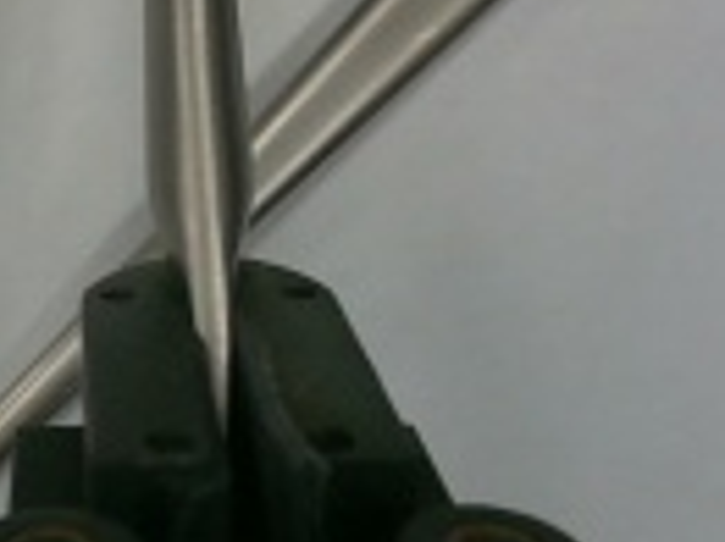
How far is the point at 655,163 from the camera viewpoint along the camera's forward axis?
0.153 metres

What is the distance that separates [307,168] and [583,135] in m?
0.034

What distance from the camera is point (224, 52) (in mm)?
112

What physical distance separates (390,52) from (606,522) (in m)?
0.060

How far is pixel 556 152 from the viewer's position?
0.489 feet

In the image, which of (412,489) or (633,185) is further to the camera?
(633,185)

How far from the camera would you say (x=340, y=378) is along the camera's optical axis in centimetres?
8.8

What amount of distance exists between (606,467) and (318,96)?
5.5 centimetres

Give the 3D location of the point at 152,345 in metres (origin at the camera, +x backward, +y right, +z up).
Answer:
(-0.092, -0.016, -0.006)

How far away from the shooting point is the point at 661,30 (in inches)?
6.07

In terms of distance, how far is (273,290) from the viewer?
4.05 inches

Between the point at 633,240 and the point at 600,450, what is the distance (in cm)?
2.5

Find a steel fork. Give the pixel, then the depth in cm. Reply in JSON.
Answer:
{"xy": [368, 30], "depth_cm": 14.1}

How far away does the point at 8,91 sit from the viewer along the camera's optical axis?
0.129 meters

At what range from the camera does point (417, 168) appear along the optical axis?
14.4 cm

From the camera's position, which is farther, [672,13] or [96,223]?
[672,13]

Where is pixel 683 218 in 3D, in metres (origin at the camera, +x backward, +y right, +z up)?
(-0.154, 0.037, 0.006)

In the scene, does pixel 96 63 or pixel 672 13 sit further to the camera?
pixel 672 13
